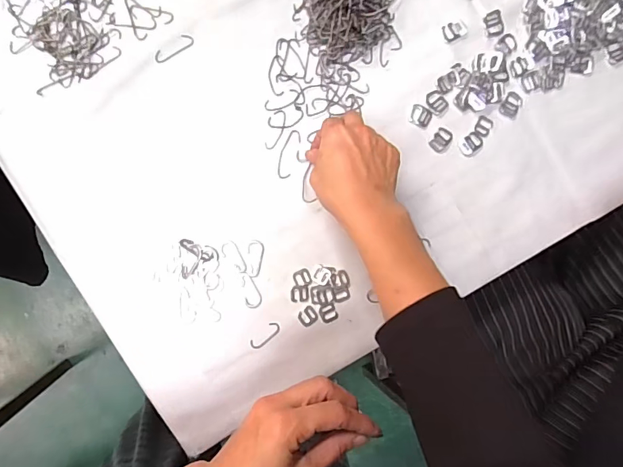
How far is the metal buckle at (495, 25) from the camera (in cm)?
43.5
